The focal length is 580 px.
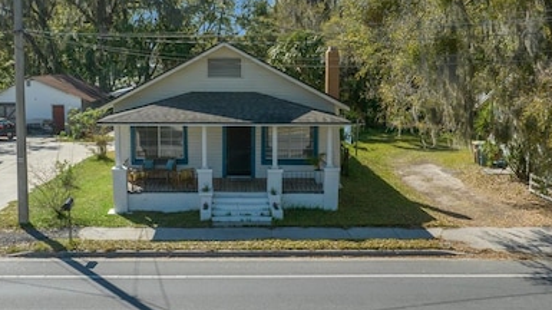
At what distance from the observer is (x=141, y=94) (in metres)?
19.7

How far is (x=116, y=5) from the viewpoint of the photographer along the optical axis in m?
46.2

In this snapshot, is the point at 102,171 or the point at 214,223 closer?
the point at 214,223

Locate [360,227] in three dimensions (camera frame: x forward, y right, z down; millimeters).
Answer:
(15891, 2240, 1939)

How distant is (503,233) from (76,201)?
12.4 m

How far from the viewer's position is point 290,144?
19.7 metres

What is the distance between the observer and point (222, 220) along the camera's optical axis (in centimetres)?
1597

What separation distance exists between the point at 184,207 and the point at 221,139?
10.9 ft

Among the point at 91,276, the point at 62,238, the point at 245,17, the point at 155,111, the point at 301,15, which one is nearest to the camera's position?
the point at 91,276

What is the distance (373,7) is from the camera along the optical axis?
18.4 m

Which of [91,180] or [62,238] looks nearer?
[62,238]

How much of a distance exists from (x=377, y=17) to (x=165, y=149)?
8062 millimetres

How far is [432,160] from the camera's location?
28.8 metres

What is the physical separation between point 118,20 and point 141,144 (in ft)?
101

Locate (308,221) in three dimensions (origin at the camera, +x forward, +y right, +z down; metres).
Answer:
(16.19, 0.89, 1.83)

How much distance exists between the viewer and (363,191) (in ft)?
67.2

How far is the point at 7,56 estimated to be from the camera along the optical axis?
4984cm

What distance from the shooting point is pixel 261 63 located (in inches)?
779

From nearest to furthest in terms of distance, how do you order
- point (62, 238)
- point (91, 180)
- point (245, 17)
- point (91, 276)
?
1. point (91, 276)
2. point (62, 238)
3. point (91, 180)
4. point (245, 17)

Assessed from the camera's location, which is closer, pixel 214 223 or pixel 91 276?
pixel 91 276

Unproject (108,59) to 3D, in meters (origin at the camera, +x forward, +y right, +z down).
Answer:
(48.30, -14.12, -8.03)

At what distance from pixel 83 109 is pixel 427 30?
92.3 ft

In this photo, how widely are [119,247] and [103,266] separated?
114 cm
